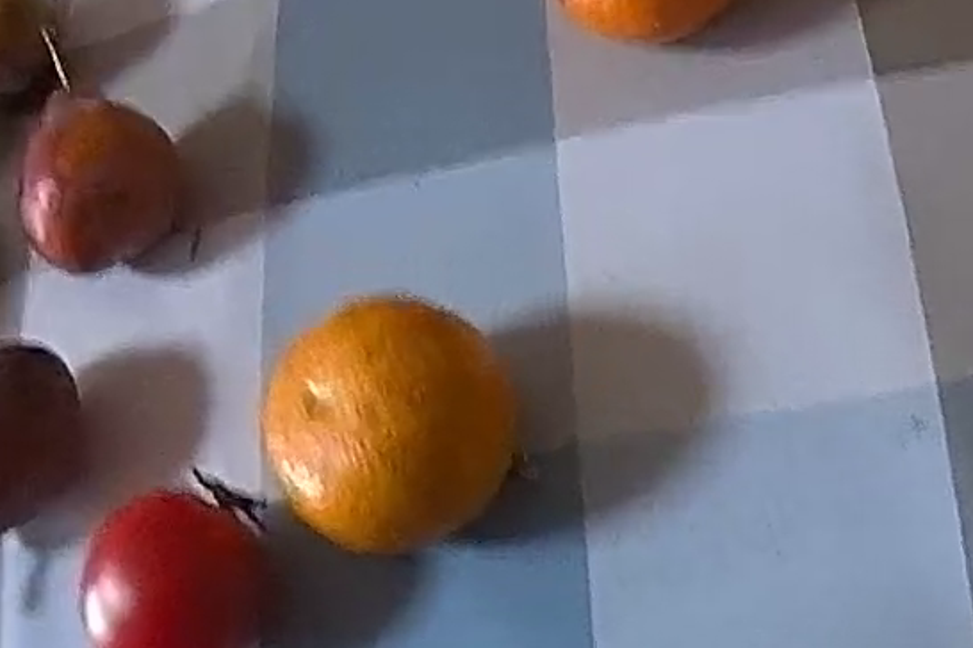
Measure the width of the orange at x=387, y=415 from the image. 4 centimetres
